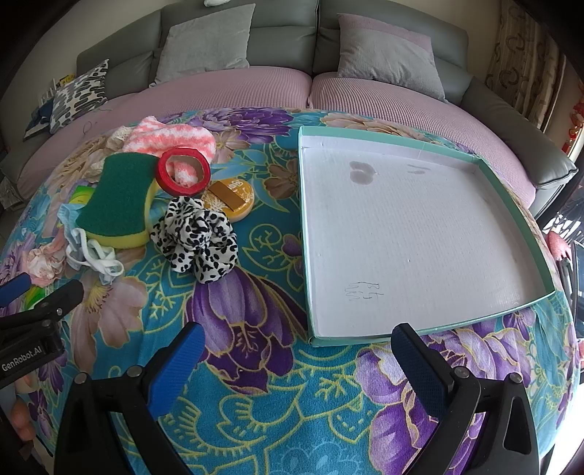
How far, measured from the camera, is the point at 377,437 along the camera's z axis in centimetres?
10.2

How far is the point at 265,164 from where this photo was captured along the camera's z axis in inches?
9.22

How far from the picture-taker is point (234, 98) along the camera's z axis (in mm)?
382

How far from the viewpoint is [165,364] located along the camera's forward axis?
0.070 metres

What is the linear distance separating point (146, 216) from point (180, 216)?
6.4 centimetres

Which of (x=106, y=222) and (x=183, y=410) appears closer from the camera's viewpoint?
(x=183, y=410)

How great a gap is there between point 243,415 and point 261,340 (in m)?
0.053

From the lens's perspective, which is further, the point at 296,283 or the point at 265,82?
the point at 265,82

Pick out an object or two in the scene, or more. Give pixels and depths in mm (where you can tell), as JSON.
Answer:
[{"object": "sponge", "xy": [117, 194], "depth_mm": 150}, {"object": "shallow teal tray", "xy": [423, 331]}, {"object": "scrunchie", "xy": [197, 238], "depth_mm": 132}]

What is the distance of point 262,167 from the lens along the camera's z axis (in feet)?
0.759

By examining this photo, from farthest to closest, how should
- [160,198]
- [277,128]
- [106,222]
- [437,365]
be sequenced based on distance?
[277,128]
[160,198]
[106,222]
[437,365]

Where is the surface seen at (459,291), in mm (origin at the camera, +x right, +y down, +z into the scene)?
(143, 29, 157)

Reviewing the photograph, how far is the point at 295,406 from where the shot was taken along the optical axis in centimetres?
11.6

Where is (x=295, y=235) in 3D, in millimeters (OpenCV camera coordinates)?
(-1, -19, 184)

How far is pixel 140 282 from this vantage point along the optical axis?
154 millimetres

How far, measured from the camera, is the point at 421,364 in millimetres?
75

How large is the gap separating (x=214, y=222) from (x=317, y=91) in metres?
0.566

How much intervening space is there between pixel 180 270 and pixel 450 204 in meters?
0.278
